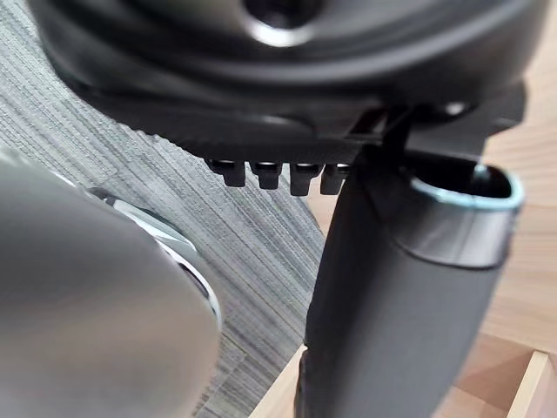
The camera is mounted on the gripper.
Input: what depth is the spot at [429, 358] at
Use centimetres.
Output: It's roughly 5.0 cm from the lens.
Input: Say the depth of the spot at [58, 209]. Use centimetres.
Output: 9.5 cm, roughly.
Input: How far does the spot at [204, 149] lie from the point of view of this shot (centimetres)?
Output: The depth is 7.0 cm.
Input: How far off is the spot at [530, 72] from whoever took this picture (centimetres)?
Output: 22.0 cm, roughly.
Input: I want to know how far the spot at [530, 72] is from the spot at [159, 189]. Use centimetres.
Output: Estimated: 55.8 cm.
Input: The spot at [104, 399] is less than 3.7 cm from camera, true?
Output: No
